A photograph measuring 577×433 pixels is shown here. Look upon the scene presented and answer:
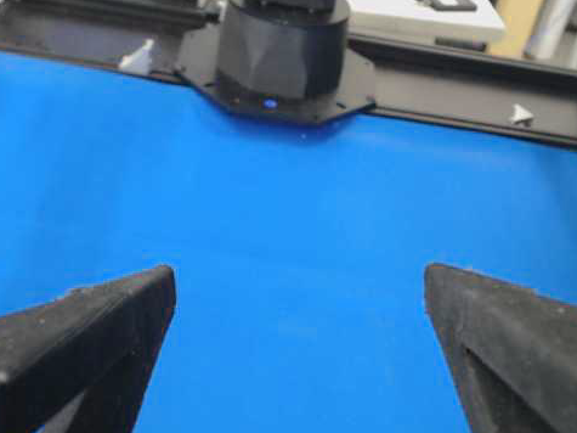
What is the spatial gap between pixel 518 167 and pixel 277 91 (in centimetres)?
23.7

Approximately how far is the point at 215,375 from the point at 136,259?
11.6 cm

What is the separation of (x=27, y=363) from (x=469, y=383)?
0.238ft

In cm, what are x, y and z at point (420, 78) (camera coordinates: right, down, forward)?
(14.3, -14.9, 85.5)

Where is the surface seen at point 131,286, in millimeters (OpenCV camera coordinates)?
(-26, 12, 132)

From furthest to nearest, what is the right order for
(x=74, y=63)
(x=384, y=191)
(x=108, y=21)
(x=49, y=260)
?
(x=108, y=21) > (x=74, y=63) > (x=384, y=191) > (x=49, y=260)

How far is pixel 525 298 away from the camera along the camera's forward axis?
12.1cm

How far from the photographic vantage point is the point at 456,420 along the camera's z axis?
0.500 m

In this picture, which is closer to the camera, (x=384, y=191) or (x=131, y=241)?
(x=131, y=241)

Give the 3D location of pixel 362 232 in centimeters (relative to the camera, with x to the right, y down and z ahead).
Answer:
(5.9, 1.3, 63.0)

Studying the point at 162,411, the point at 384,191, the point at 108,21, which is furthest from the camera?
the point at 108,21

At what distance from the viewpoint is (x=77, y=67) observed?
0.749 m

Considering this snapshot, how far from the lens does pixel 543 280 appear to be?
2.028 feet

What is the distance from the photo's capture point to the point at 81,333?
10.8 cm

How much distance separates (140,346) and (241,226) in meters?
0.479

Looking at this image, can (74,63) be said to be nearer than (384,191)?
No

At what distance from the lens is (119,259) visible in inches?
22.19

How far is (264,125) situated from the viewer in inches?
28.58

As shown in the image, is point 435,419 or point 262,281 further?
point 262,281

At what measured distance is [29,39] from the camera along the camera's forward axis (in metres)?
0.806

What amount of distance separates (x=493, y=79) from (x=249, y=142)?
0.335 meters

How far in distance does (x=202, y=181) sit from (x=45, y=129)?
0.142 meters

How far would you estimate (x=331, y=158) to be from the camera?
2.304 ft
